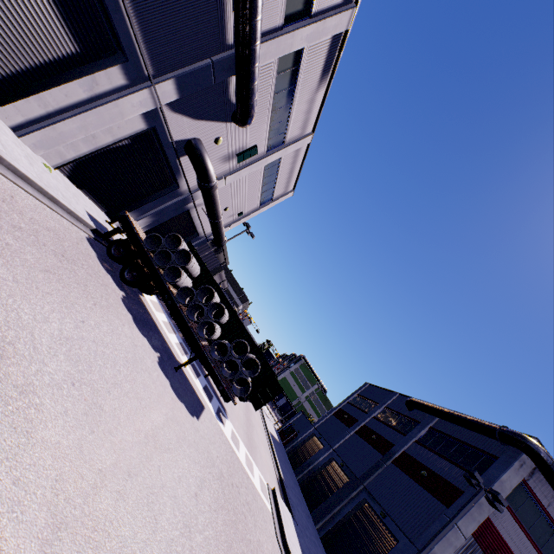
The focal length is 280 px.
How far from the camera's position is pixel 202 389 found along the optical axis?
14383 millimetres

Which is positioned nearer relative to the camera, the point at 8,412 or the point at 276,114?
the point at 8,412

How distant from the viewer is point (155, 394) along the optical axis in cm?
838

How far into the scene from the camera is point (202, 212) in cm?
2158

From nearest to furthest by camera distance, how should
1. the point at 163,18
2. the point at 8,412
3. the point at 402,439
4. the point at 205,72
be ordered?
the point at 8,412
the point at 163,18
the point at 205,72
the point at 402,439

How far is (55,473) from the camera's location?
3.73 m

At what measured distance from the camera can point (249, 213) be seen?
88.4 ft

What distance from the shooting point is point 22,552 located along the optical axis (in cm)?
285

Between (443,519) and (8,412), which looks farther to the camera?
(443,519)

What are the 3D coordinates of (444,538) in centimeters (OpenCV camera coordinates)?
(934, 1461, 1545)

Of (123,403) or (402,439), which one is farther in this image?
(402,439)

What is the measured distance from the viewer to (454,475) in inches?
739

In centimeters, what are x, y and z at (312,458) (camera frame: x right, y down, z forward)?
(400, 2067, 3158)

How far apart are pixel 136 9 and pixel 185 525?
45.0 ft

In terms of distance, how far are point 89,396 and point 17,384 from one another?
5.19 ft

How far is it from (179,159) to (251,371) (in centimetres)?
1151

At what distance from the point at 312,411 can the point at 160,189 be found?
78397mm

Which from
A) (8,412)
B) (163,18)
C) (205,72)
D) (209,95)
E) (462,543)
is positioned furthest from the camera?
(462,543)

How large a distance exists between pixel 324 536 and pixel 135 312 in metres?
22.4

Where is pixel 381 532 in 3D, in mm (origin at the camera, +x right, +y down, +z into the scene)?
(6996, 17156, 18578)

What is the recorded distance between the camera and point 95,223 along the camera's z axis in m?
12.4

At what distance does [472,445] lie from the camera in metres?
20.1

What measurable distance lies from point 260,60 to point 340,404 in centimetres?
4024
